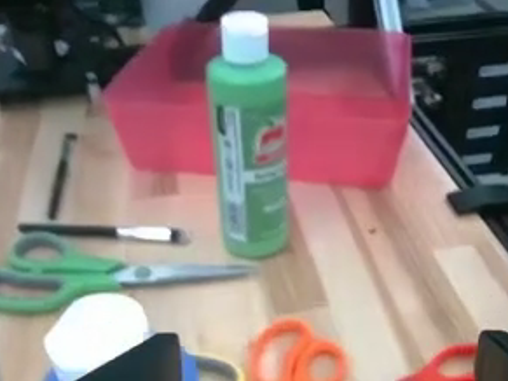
Input: In this image, is the green bottle narrower than 2 cm? Answer yes or no.
Output: No
Input: Report the longest visible dimension of the green bottle. Report lengths in centimetres.
Output: 16.5
Input: width of the white cap located at (245, 21)? Report lengths in centimetres.
Output: 2.8
Input: Please tell me the depth of the green bottle as seen from the camera. Report lengths in centimetres.
Output: 33.6
